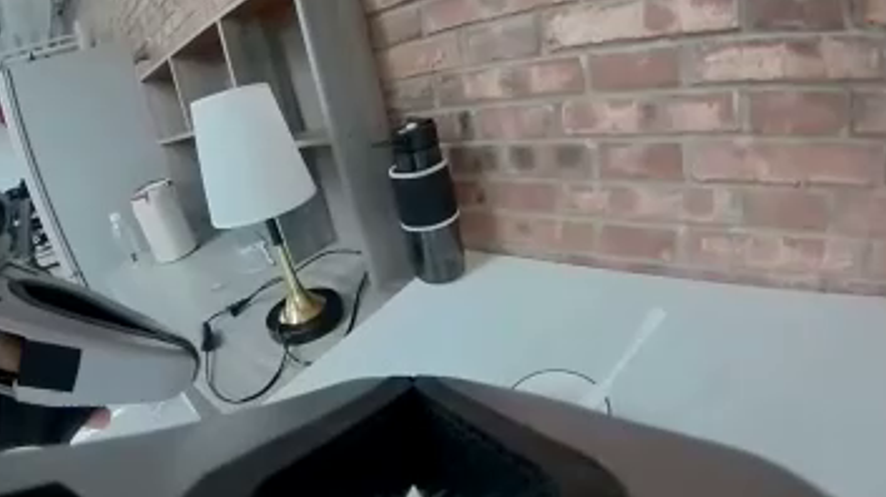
The distance between the lens and the white shade at [254, 174] is 46.8 cm.
Measured across, the white shade at [254, 174] comes to 12.8 cm.
